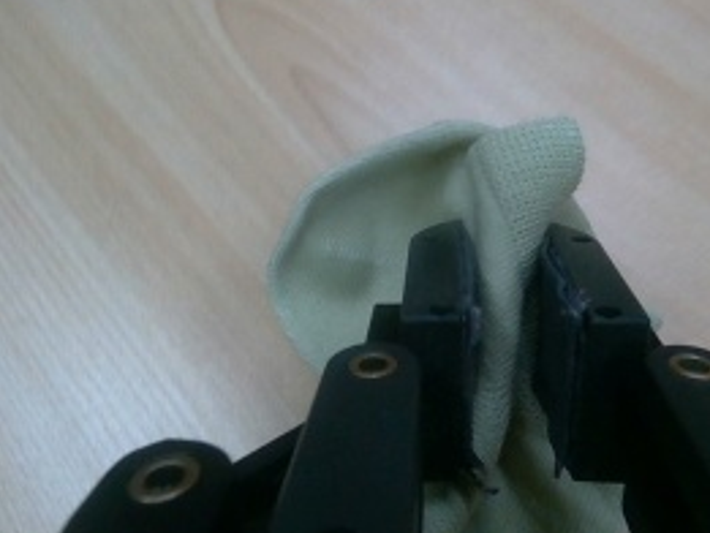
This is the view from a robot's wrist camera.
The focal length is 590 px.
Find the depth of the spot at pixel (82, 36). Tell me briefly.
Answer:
About 18.7 centimetres.
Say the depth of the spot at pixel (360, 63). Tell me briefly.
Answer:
17.6 centimetres from the camera.
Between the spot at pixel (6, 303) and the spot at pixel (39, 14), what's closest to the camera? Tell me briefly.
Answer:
Going with the spot at pixel (6, 303).
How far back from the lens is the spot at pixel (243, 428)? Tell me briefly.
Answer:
Maybe 13.6 centimetres.
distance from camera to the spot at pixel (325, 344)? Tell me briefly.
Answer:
Close to 12.0 centimetres.
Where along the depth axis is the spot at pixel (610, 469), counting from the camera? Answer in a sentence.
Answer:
That's 7.5 centimetres.
